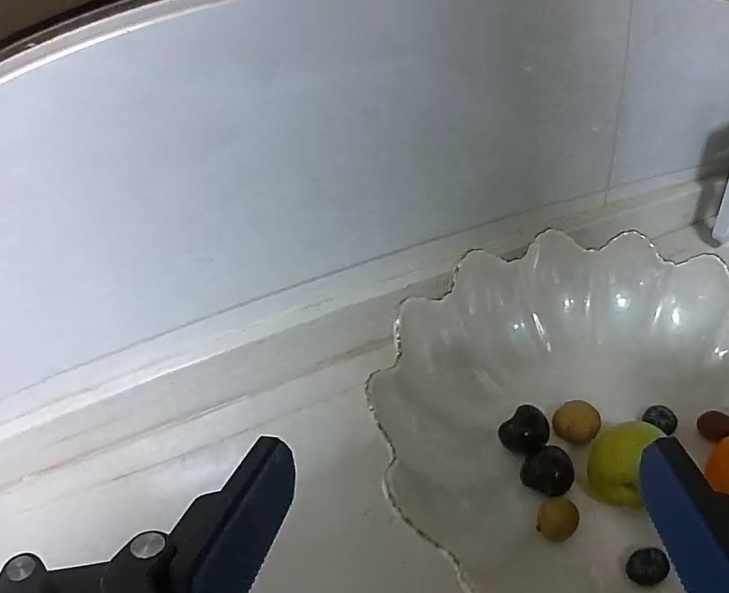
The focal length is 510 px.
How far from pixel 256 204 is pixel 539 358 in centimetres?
20.6

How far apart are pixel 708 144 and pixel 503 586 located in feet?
1.54

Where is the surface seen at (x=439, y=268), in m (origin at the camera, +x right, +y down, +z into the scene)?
(0.055, -0.020, 0.366)

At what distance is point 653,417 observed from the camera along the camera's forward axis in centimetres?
25.9

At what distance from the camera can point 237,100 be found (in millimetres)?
252

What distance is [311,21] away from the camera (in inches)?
9.48

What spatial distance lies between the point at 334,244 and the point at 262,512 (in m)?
0.24

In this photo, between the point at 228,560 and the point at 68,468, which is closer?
the point at 228,560

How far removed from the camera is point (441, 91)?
29.3cm

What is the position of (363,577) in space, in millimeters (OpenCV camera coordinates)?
(-6, 147, 238)

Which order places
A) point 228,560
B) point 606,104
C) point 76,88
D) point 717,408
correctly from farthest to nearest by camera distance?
point 606,104, point 717,408, point 76,88, point 228,560

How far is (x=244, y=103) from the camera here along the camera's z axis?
0.836 ft

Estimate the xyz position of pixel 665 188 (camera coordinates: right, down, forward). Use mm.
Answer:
(291, -110, 423)

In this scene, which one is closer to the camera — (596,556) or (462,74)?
(596,556)

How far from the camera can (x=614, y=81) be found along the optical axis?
331 millimetres

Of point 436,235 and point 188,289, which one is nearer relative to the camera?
point 188,289

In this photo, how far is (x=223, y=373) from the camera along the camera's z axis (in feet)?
1.09

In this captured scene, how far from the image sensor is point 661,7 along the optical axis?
302 mm

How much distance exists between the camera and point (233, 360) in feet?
1.09

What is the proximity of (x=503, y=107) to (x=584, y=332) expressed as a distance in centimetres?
16.5

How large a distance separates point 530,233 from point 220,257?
0.780 feet

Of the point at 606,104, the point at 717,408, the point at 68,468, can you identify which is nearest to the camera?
the point at 717,408

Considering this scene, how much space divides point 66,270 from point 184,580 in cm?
25.1
